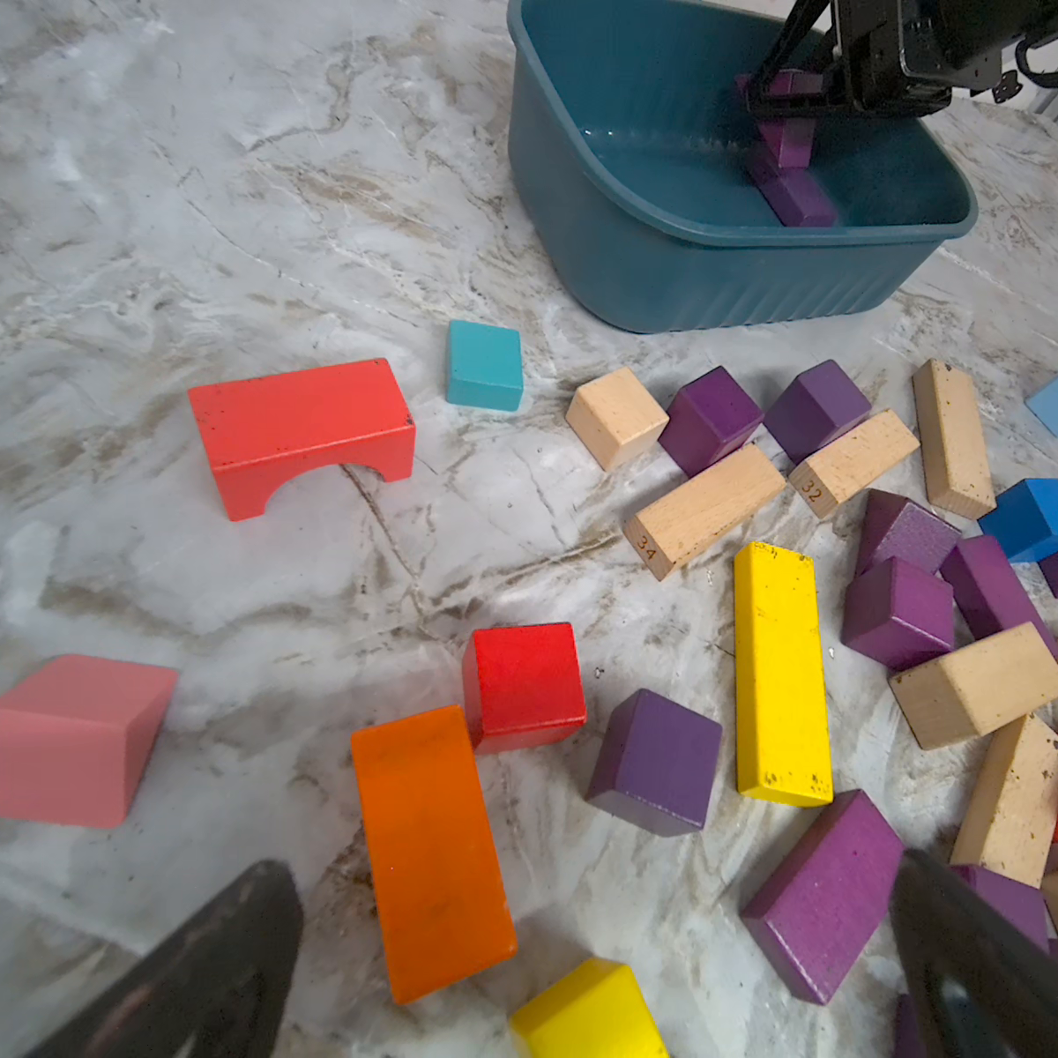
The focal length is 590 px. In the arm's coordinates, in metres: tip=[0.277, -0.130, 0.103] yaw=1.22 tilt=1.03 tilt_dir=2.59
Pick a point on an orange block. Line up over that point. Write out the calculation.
Orange block: pixel (443, 912)
Going straight down, the gripper lands at: (500, 893)
Error right in the picture ≈ -0.018 m
Error up in the picture ≈ -0.004 m
Picture right, in the arm's axes = (cos(yaw), sin(yaw)) = (cos(1.22), sin(1.22)) = (0.344, 0.939)
Picture up, in the arm's axes = (-sin(yaw), cos(yaw)) = (-0.939, 0.344)
Move = error right · picture right + error up · picture up = -0.018 · (0.344, 0.939) + (-0.004) · (-0.939, 0.344) = (-0.002, -0.018) m
New position = tip + move = (0.277, -0.130) + (-0.002, -0.018) = (0.275, -0.148) m
Length of the move = √((-0.002)² + (-0.018)²) = 0.018 m
Lined up before moving (within 0.02 m)? 0.018 < 0.02, so yes
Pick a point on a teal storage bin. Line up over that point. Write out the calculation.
Teal storage bin: pixel (673, 251)
Going straight down, the gripper lands at: (500, 893)
Error right in the picture ≈ 0.043 m
Error up in the picture ≈ 0.209 m
Picture right, in the arm's axes = (cos(yaw), sin(yaw)) = (cos(1.22), sin(1.22)) = (0.344, 0.939)
Picture up, in the arm's axes = (-sin(yaw), cos(yaw)) = (-0.939, 0.344)
Move = error right · picture right + error up · picture up = 0.043 · (0.344, 0.939) + 0.209 · (-0.939, 0.344) = (-0.181, 0.112) m
New position = tip + move = (0.277, -0.130) + (-0.181, 0.112) = (0.096, -0.018) m
Length of the move = √((-0.181)² + 0.112²) = 0.213 m
Lined up before moving (within 0.02 m)? 0.213 ≥ 0.02, so no
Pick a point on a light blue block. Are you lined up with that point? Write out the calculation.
Light blue block: pixel (485, 350)
Going straight down, the gripper lands at: (500, 893)
Error right in the picture ≈ -0.024 m
Error up in the picture ≈ 0.172 m
Picture right, in the arm's axes = (cos(yaw), sin(yaw)) = (cos(1.22), sin(1.22)) = (0.344, 0.939)
Picture up, in the arm's axes = (-sin(yaw), cos(yaw)) = (-0.939, 0.344)
Move = error right · picture right + error up · picture up = -0.024 · (0.344, 0.939) + 0.172 · (-0.939, 0.344) = (-0.170, 0.037) m
New position = tip + move = (0.277, -0.130) + (-0.170, 0.037) = (0.107, -0.093) m
Length of the move = √((-0.170)² + 0.037²) = 0.174 m
Lined up (within 0.02 m)? 0.174 ≥ 0.02, so no
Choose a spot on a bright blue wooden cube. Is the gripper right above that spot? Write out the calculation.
Bright blue wooden cube: pixel (1038, 523)
Going straight down, the gripper lands at: (500, 893)
Error right in the picture ≈ 0.237 m
Error up in the picture ≈ 0.142 m
Picture right, in the arm's axes = (cos(yaw), sin(yaw)) = (cos(1.22), sin(1.22)) = (0.344, 0.939)
Picture up, in the arm's axes = (-sin(yaw), cos(yaw)) = (-0.939, 0.344)
Move = error right · picture right + error up · picture up = 0.237 · (0.344, 0.939) + 0.142 · (-0.939, 0.344) = (-0.052, 0.271) m
New position = tip + move = (0.277, -0.130) + (-0.052, 0.271) = (0.225, 0.141) m
Length of the move = √((-0.052)² + 0.271²) = 0.276 m
Lined up (within 0.02 m)? 0.276 ≥ 0.02, so no
